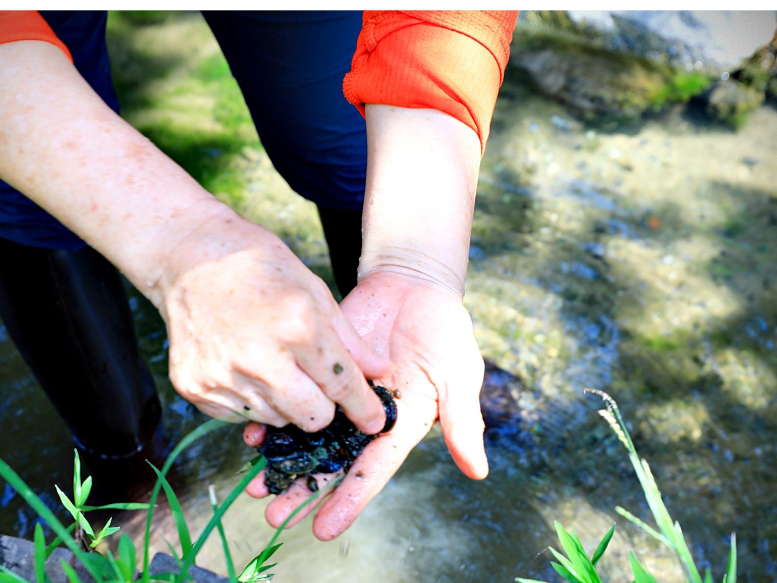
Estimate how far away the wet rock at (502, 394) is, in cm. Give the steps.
Edge pixels: (495, 363), (491, 439)
Physical size ≈ 7.0 cm
Size in pixels = √((495 − 491)² + (439 − 363)²) = 76 px
Focal length ≈ 870 px
Depth = focal length × physical size / size in pixels = 870 × 7.0 / 76 = 80.1 cm
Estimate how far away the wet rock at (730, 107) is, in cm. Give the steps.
Edge pixels: (712, 88), (755, 109)
Physical size ≈ 5.8 cm
Size in pixels = √((755 − 712)² + (109 − 88)²) = 48 px
Depth = focal length × physical size / size in pixels = 870 × 5.8 / 48 = 105.1 cm
